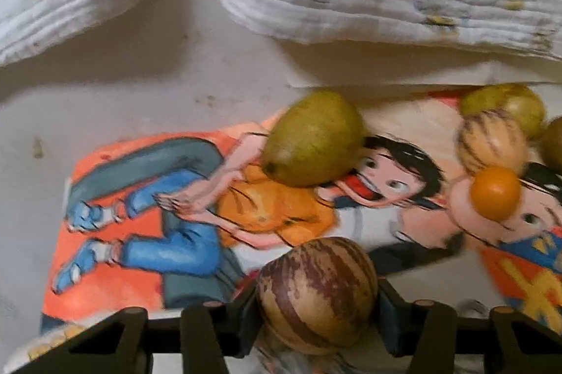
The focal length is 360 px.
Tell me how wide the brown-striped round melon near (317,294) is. 4.3 cm, roughly.
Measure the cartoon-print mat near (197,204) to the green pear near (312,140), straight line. Roughly 8.0 cm.
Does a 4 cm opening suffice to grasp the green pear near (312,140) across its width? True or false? False.
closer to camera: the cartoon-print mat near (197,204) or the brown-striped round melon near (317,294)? Closer: the brown-striped round melon
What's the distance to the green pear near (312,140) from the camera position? 20.6 cm.
